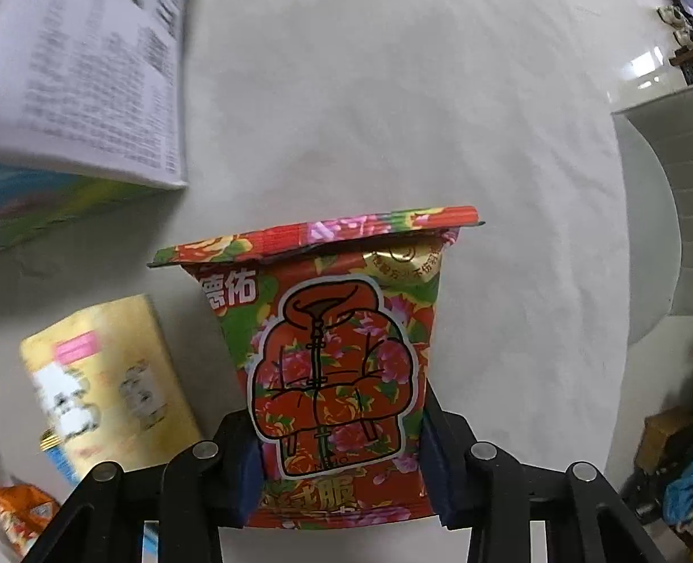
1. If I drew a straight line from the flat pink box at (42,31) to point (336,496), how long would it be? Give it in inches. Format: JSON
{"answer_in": null}
